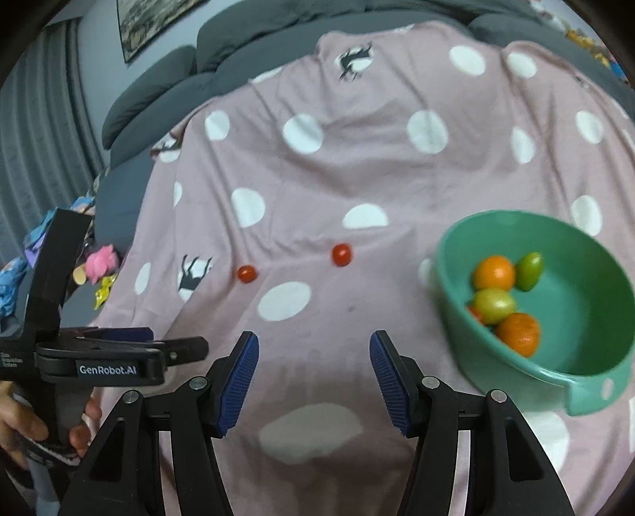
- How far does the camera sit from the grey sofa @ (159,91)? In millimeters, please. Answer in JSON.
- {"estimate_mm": 544}
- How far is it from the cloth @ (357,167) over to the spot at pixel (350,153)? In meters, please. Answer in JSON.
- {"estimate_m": 0.025}
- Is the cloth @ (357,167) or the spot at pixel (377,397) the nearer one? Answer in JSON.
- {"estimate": "spot at pixel (377,397)"}
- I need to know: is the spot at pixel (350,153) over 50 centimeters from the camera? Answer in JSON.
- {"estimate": false}
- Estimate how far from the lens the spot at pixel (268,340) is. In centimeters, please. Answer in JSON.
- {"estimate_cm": 25.0}
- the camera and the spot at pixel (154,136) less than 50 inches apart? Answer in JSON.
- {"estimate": true}
